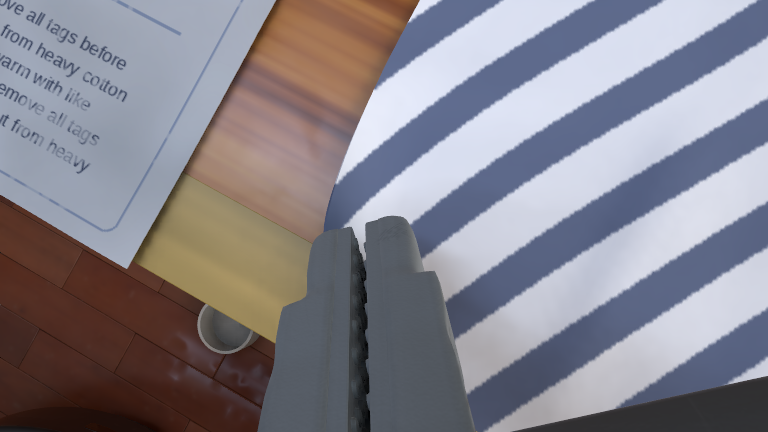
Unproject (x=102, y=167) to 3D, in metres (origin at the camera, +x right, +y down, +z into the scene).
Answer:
(-0.082, -0.014, 0.180)

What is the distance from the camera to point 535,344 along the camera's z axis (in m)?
0.17

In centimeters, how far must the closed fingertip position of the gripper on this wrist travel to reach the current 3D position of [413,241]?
1.9

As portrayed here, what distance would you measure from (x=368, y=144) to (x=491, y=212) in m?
0.04

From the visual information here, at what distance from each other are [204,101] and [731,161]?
0.481 feet

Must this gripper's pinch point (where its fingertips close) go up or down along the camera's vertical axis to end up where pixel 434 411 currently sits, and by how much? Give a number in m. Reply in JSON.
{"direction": "down", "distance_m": 0.017}

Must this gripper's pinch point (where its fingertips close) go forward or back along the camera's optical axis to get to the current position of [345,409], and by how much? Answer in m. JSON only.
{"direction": "back", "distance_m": 0.061}

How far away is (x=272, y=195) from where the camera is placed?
0.580 feet

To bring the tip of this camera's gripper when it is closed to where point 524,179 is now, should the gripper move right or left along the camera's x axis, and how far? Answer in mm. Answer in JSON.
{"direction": "right", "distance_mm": 42}

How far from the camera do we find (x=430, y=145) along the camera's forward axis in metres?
0.17

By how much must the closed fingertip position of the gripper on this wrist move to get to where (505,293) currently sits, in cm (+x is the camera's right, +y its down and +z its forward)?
(3.7, 1.1, 1.6)

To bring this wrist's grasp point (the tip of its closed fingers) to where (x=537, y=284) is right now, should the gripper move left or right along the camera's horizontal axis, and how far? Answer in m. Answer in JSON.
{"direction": "right", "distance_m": 0.045}

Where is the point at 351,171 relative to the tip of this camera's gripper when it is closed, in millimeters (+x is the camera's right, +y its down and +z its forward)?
(-5, -23, 18)

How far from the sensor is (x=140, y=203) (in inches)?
6.99

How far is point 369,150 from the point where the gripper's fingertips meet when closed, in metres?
0.04

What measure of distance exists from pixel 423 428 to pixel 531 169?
0.335 ft

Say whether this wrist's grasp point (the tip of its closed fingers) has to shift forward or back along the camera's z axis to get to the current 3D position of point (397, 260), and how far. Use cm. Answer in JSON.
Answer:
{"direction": "back", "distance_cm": 2.5}

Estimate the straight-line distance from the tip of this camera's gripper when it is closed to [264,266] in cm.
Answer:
3.8

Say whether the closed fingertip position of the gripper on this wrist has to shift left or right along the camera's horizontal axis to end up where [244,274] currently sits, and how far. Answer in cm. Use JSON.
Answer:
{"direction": "left", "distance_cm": 3.6}

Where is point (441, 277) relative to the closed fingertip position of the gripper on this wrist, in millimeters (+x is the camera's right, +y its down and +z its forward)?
(20, 7, 18)
